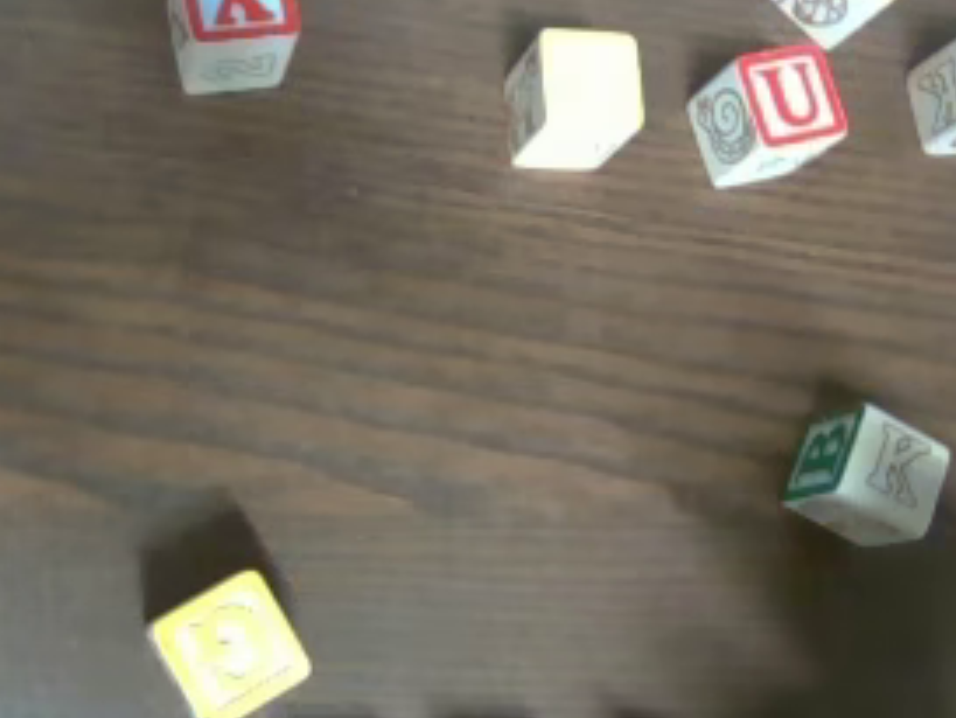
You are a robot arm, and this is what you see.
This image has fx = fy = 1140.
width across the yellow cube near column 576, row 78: 4 cm.
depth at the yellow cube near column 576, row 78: 32 cm.
